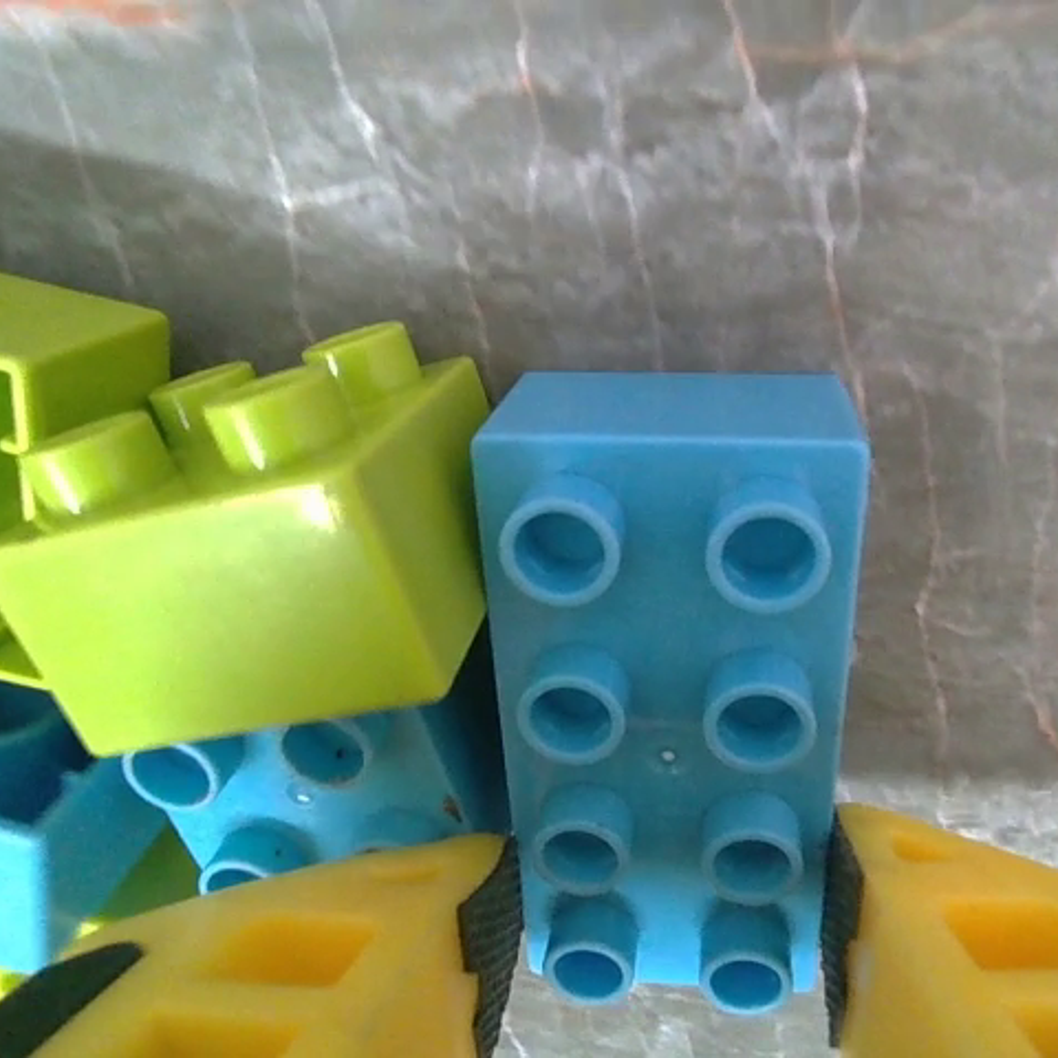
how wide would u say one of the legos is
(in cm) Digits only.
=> 3.1
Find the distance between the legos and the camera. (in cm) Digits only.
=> 7.5
